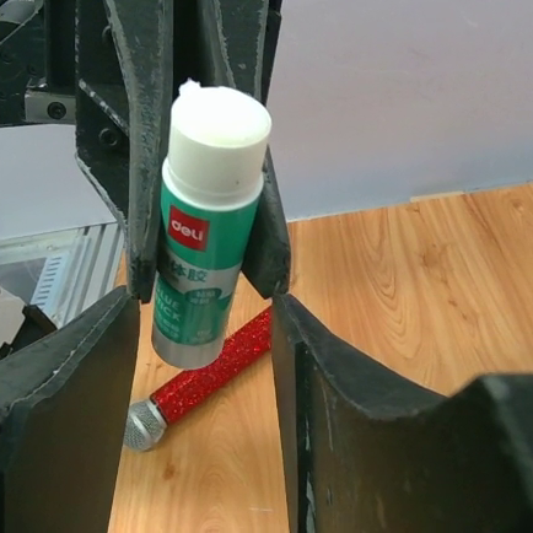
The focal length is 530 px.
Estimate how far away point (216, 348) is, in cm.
13.1
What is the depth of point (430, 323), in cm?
58.9
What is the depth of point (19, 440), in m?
0.070
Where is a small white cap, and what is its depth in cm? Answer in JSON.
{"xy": [220, 118], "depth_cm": 8.6}
